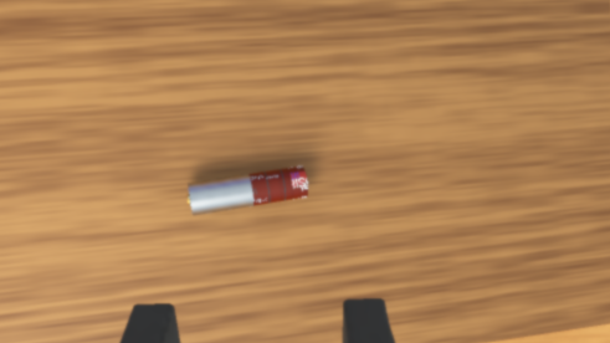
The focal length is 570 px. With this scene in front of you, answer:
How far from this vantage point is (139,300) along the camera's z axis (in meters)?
0.315

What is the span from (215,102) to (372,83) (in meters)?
0.094

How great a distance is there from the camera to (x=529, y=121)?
0.363 meters

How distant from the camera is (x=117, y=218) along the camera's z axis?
313 mm

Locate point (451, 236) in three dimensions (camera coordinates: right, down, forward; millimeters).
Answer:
(90, 40, 352)

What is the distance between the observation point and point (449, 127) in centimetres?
35.2

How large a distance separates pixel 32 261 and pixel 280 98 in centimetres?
16.2

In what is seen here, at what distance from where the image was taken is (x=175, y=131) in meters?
0.319

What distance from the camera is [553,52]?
36.7 centimetres

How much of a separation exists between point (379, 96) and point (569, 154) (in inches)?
5.20

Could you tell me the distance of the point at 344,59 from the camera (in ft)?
1.113

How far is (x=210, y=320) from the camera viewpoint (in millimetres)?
322

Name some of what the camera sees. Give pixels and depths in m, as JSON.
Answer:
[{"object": "battery", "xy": [247, 190], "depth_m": 0.309}]

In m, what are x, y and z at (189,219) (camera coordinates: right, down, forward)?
(-0.065, 0.027, 0.320)

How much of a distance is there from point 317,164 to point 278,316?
0.299 feet
